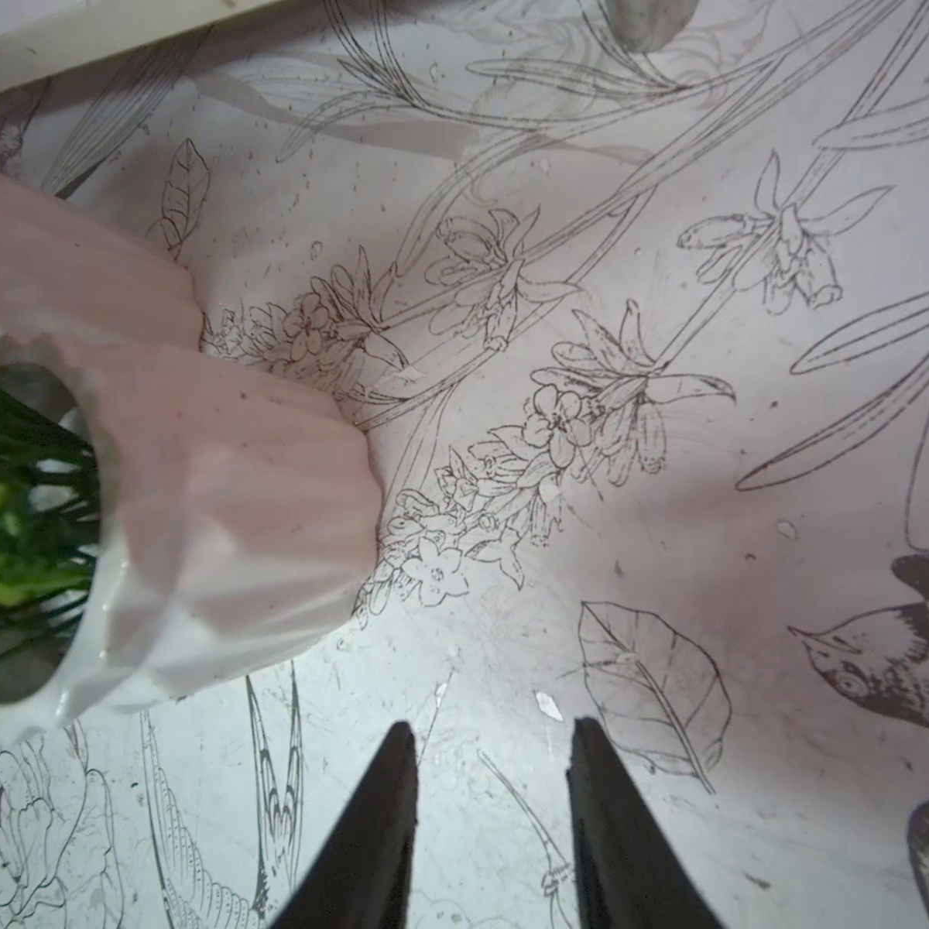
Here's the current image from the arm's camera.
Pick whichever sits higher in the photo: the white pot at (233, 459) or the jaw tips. the white pot at (233, 459)
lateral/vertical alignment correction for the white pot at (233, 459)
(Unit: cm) left by 6.1, up by 3.2
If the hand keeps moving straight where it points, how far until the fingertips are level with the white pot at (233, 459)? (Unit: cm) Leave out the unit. 4.7
